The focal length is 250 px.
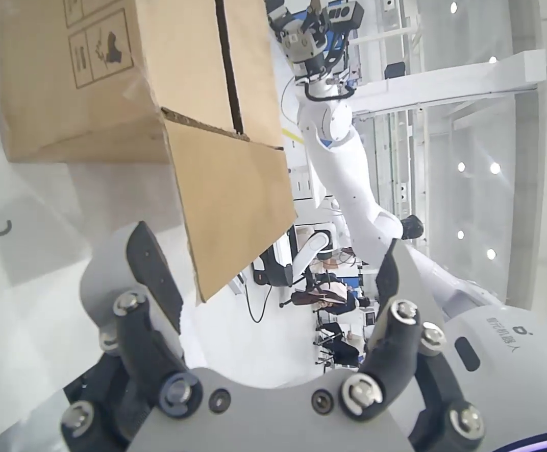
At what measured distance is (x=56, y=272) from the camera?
0.713 ft

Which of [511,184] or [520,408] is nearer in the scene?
[520,408]

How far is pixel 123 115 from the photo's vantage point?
144mm

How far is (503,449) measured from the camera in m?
0.244

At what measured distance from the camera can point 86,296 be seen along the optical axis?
3.02 inches

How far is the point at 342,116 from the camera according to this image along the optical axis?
471 millimetres

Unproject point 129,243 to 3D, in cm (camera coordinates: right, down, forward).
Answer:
(-5.3, 0.7, 8.8)

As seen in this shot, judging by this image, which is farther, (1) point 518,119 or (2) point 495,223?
(2) point 495,223

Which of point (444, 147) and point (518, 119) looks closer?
point (518, 119)

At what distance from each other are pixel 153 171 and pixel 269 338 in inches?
111.21

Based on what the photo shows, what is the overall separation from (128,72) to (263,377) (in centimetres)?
303.8

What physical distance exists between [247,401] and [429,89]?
20.164ft

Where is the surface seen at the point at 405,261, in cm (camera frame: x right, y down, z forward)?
(5.7, 1.5, 10.4)

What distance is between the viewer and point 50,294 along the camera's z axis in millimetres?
211

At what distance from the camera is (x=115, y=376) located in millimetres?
72

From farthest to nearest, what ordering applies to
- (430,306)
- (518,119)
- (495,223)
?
(495,223)
(518,119)
(430,306)

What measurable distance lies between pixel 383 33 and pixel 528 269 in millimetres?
5813

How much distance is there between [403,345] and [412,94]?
619.9cm

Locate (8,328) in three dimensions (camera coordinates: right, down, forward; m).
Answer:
(-0.215, 0.082, 0.179)

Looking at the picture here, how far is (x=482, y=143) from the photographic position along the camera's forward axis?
5.027m

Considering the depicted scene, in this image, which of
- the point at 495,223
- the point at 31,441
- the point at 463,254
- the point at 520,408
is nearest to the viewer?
the point at 520,408

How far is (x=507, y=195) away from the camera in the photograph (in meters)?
4.754

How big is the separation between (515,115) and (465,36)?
1811mm
